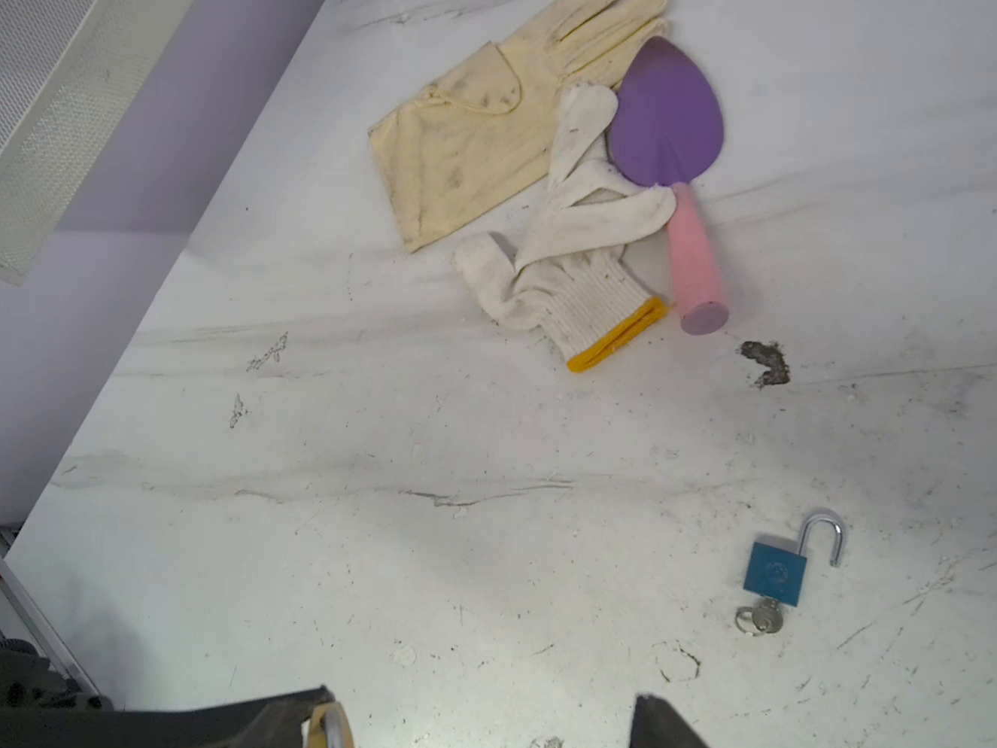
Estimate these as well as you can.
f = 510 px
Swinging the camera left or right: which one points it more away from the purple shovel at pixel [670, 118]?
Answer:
Left.
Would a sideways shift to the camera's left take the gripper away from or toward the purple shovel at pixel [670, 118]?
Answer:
Away from.
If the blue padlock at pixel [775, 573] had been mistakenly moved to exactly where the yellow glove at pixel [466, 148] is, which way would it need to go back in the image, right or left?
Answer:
Right.
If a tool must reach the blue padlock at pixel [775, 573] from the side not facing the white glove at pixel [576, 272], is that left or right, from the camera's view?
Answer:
Right.
